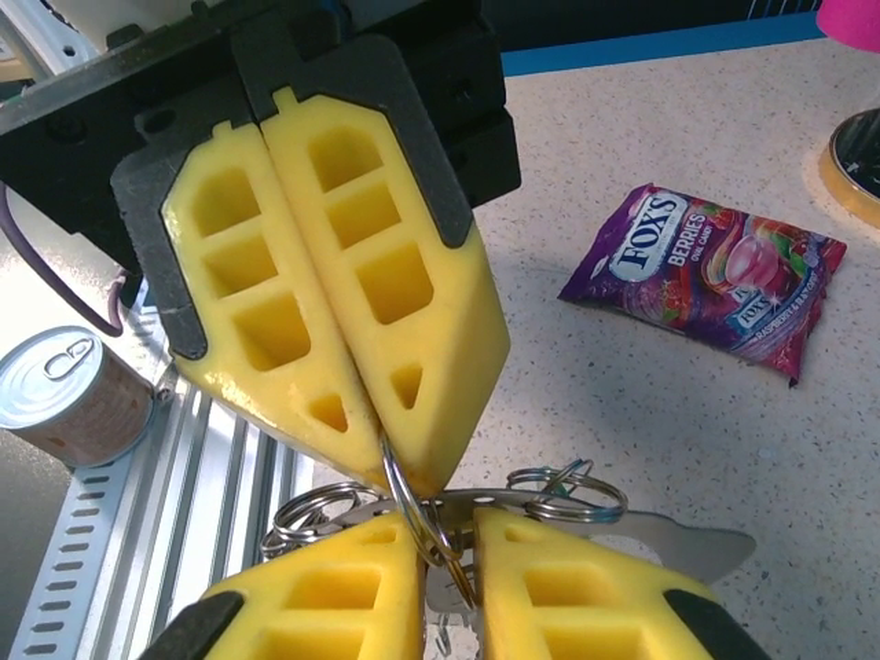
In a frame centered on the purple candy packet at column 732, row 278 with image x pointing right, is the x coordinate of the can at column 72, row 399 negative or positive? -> Negative
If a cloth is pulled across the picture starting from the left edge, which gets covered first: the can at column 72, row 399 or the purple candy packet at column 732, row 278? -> The can
